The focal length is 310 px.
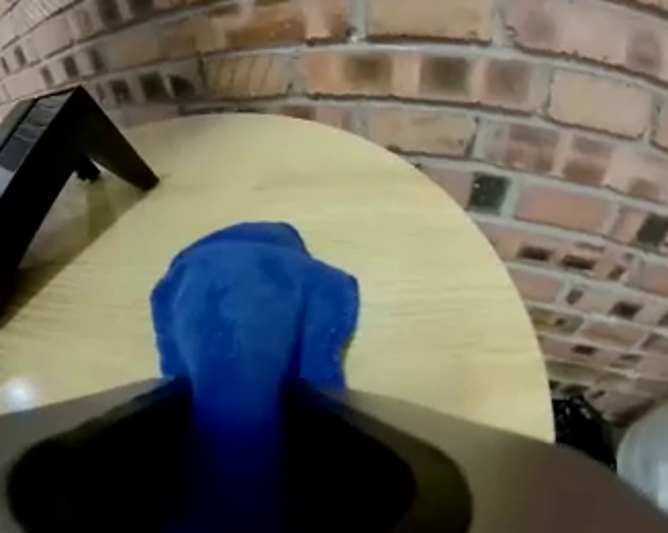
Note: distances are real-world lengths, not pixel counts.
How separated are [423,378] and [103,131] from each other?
0.777 ft

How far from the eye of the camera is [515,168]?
1.054ft

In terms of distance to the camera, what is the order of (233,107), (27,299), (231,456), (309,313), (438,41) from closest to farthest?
(231,456) < (309,313) < (27,299) < (438,41) < (233,107)

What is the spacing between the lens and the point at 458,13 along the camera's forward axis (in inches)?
8.88

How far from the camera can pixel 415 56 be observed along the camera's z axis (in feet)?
0.861

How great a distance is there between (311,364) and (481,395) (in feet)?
0.231

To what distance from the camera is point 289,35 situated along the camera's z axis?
0.877 ft

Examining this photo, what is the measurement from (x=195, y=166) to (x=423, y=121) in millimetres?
238

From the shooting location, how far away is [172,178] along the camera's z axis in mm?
236

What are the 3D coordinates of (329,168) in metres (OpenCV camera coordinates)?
(-0.001, -0.076, 0.235)

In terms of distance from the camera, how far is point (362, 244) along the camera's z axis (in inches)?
7.06

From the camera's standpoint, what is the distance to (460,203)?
370mm

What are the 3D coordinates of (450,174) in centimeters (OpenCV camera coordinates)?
(13.5, -10.0, 34.7)

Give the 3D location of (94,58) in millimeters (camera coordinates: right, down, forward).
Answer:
(-349, -325, 311)

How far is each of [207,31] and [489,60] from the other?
11.77 inches

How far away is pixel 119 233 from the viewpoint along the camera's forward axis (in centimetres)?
18.4

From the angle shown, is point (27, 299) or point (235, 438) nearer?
point (235, 438)

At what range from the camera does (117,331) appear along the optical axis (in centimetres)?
13.2

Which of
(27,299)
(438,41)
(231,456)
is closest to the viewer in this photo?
(231,456)

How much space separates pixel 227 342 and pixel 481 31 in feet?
1.043

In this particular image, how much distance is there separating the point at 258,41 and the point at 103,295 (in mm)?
301

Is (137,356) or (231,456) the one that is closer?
(231,456)

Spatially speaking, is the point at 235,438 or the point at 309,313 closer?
the point at 235,438
